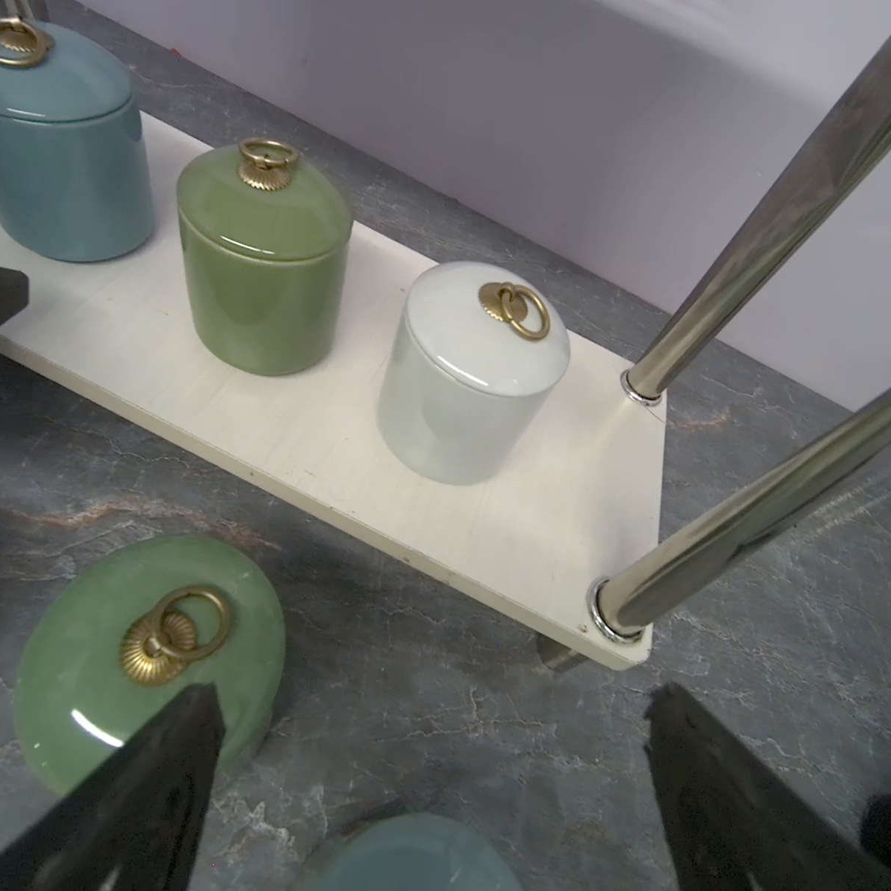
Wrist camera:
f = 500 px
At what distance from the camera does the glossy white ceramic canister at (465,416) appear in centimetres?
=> ~21 cm
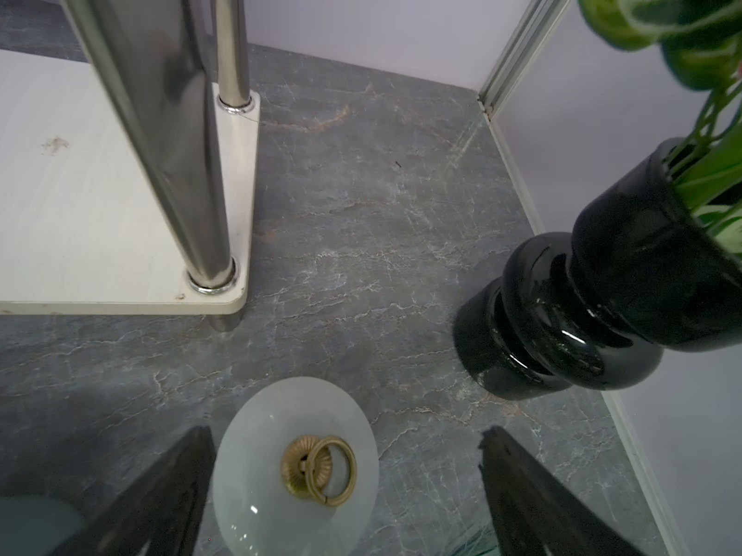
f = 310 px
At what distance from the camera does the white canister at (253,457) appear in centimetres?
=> ~14 cm
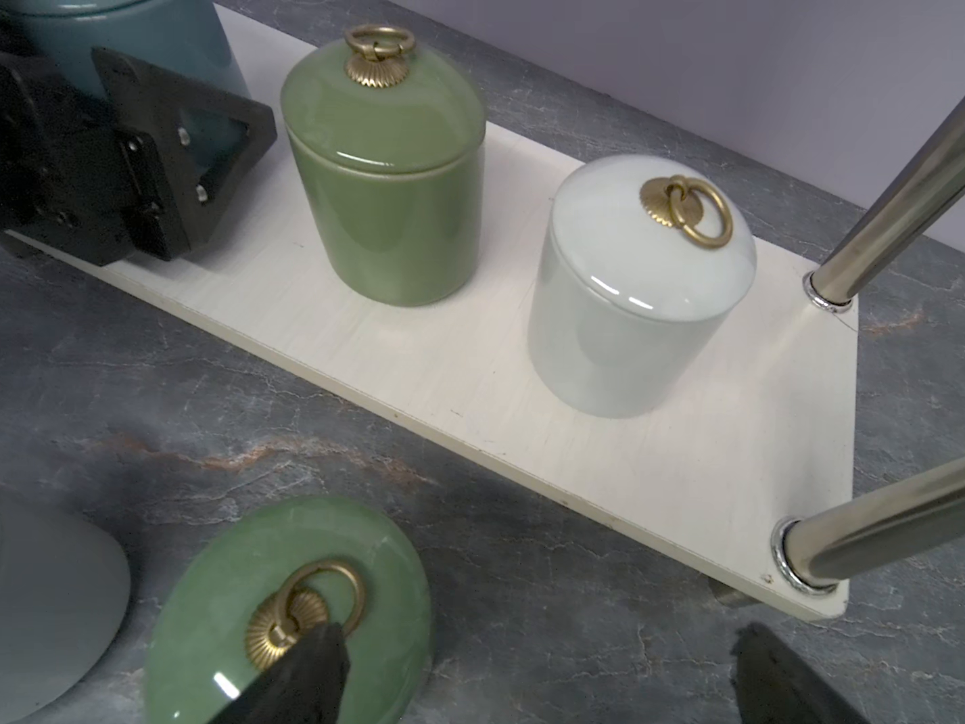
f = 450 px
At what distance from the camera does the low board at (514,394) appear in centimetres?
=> ~21 cm
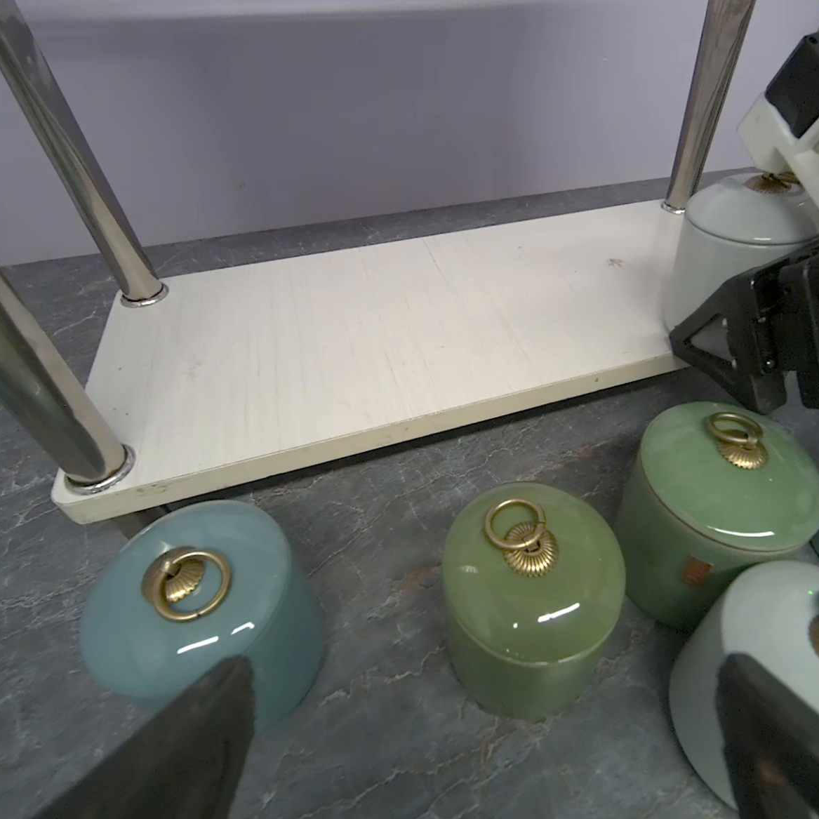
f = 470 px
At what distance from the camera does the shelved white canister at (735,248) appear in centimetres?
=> ~24 cm
